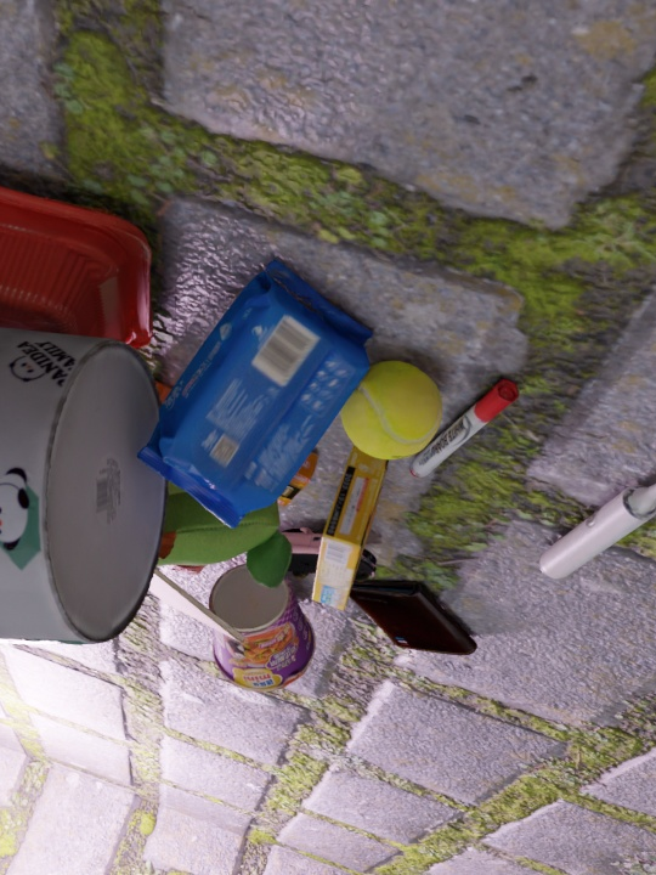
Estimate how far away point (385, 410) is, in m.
0.702
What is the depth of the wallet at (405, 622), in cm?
110.1
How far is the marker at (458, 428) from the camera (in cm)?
77.8
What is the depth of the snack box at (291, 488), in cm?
90.8
